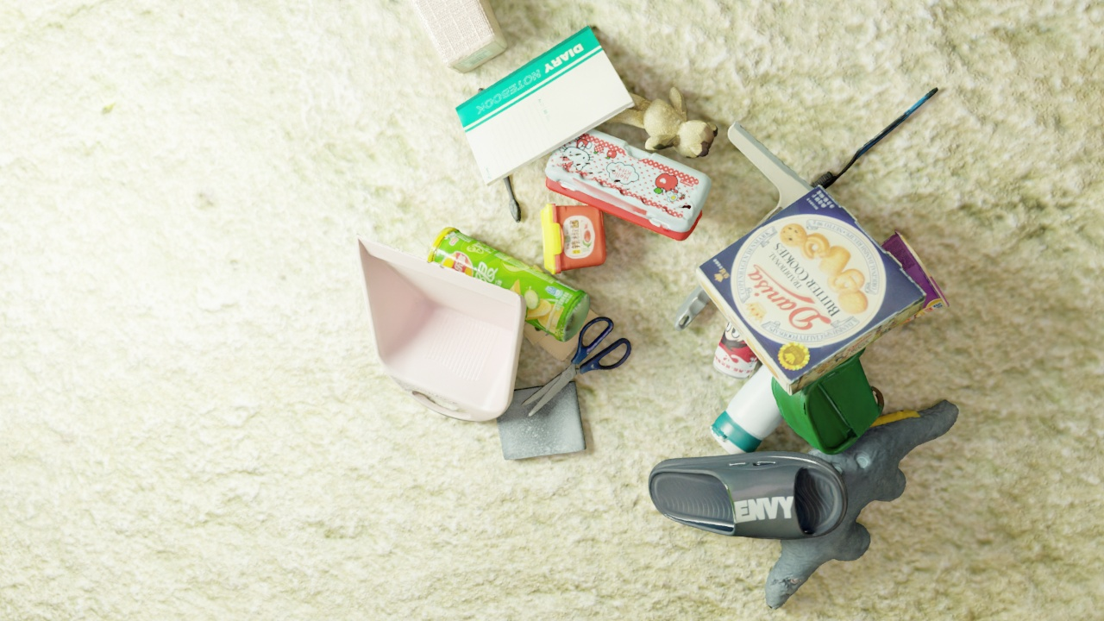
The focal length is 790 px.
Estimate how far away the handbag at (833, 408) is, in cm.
95.2
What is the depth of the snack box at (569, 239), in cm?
103.2
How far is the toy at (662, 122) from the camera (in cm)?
100.9
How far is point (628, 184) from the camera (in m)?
0.937
